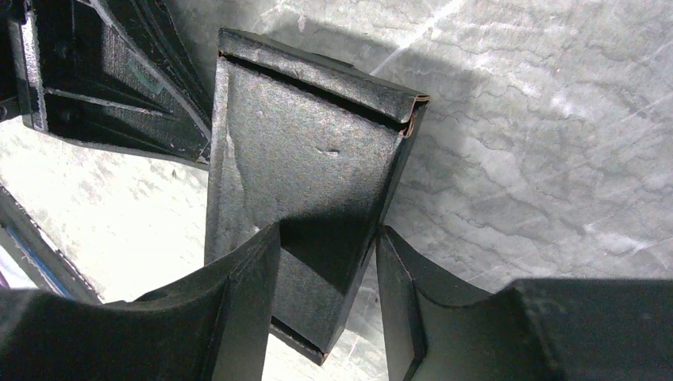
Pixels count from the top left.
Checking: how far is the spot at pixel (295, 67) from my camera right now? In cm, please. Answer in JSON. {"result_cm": 12}
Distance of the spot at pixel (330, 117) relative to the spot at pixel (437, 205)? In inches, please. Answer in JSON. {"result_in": 2}
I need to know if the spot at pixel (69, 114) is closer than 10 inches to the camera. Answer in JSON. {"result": true}
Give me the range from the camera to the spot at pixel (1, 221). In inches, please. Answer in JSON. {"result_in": 16}
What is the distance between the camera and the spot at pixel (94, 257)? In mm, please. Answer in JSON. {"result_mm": 323}
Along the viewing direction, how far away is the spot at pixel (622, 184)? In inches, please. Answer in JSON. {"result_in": 4}
